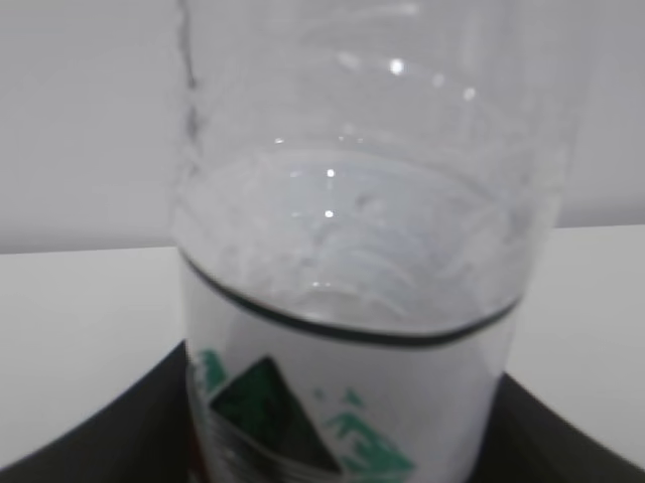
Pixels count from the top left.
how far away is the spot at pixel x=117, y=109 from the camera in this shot Around 287 mm.
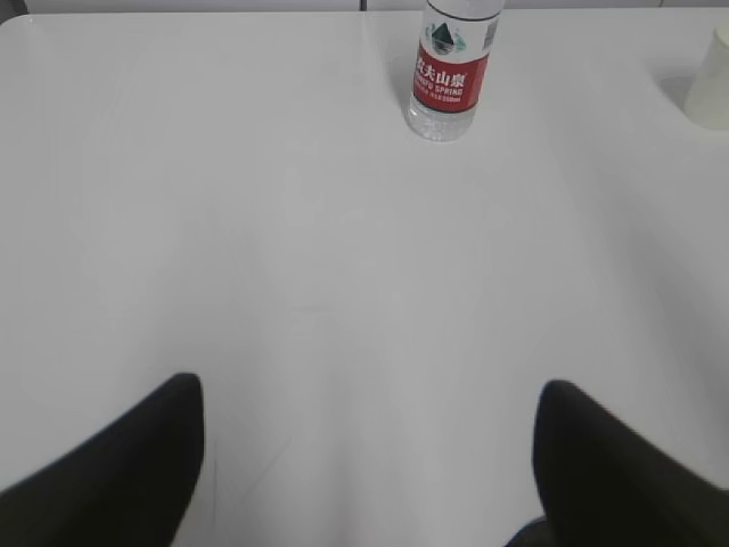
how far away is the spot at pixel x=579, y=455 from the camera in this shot Around 92 mm.
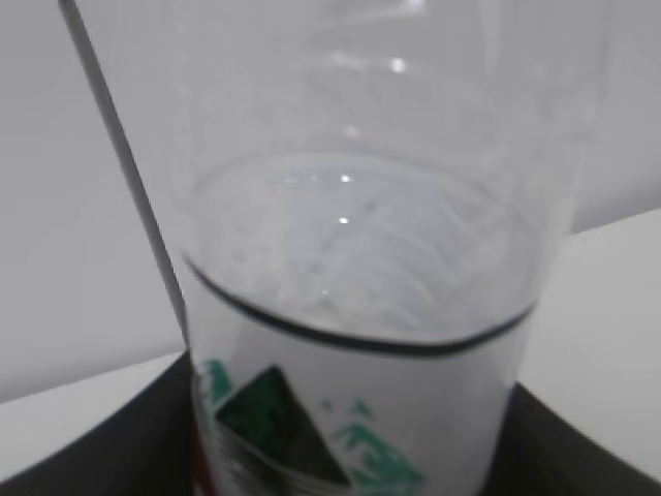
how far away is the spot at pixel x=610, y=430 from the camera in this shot Around 251 mm.
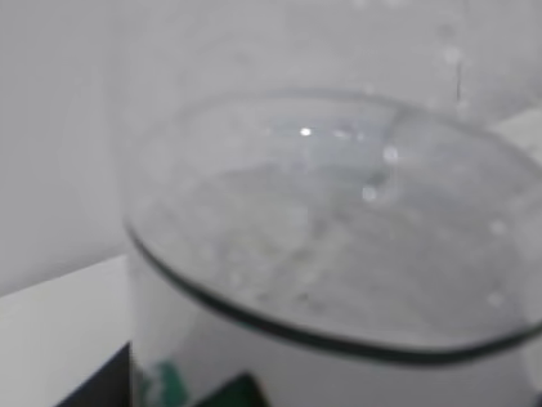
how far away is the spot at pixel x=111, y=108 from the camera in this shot Around 324 mm.
